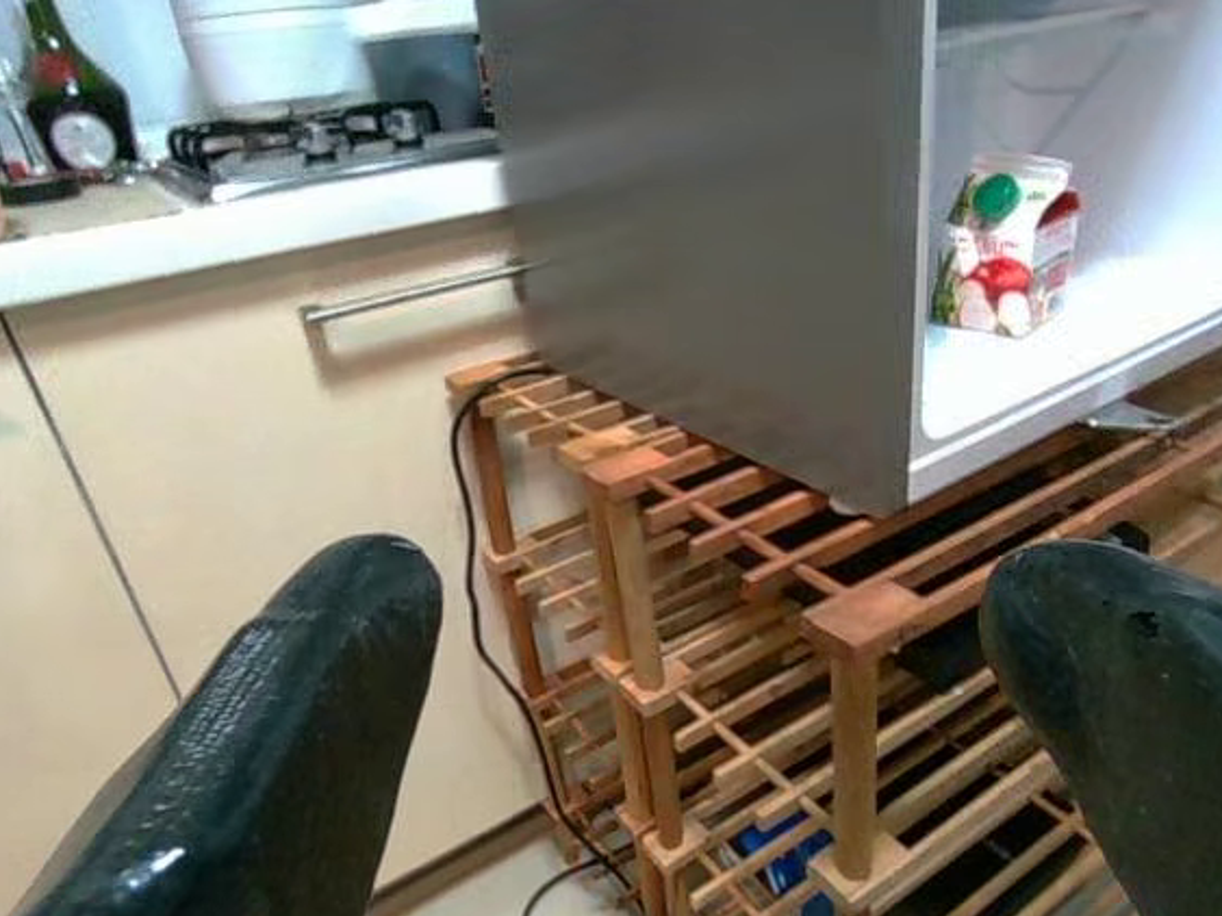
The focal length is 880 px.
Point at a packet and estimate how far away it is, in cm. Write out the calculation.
Pixel: (1014, 215)
Edges: (992, 333), (1027, 157)
Size in the image = √((1027 - 992)² + (333 - 157)²) = 179 px
Real size ≈ 13.8 cm
Depth = focal length · real size / size in the image = 880 · 13.8 / 179 = 67.8 cm
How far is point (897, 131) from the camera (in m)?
0.371
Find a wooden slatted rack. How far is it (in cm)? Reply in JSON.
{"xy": [754, 704], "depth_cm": 68.6}
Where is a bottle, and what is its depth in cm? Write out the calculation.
Pixel: (79, 109)
Edges: (30, 105), (101, 70)
Size in the image = √((101 - 30)² + (105 - 70)²) = 79 px
Real size ≈ 7.7 cm
Depth = focal length · real size / size in the image = 880 · 7.7 / 79 = 85.8 cm
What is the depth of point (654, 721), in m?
0.691
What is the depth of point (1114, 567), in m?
0.085
